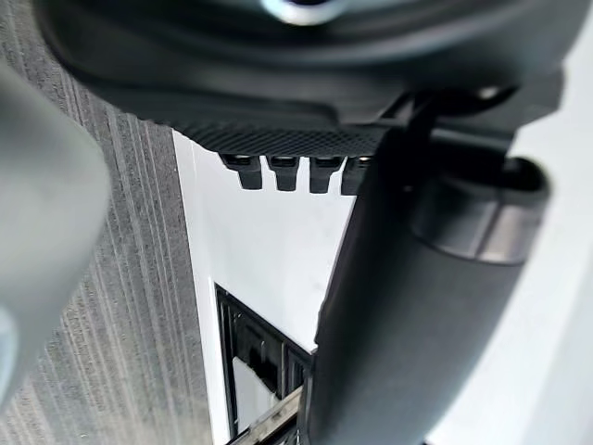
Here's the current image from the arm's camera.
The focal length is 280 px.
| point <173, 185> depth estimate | 59.8 cm |
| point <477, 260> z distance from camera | 4.0 cm |
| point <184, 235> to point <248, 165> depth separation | 51.8 cm |
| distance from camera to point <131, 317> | 61.1 cm |
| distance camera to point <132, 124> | 51.9 cm |
